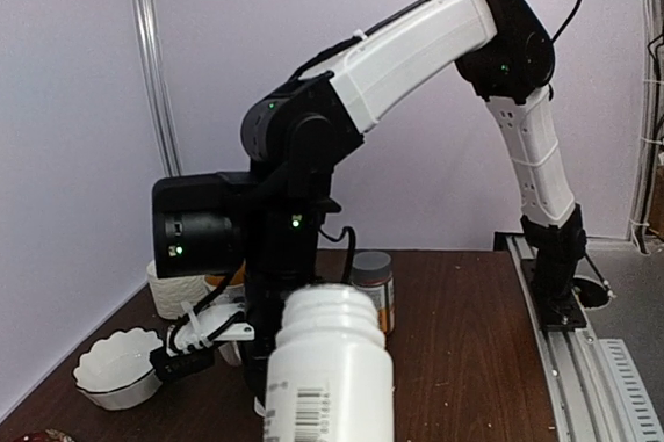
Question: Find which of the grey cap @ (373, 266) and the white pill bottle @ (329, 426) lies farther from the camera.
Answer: The grey cap

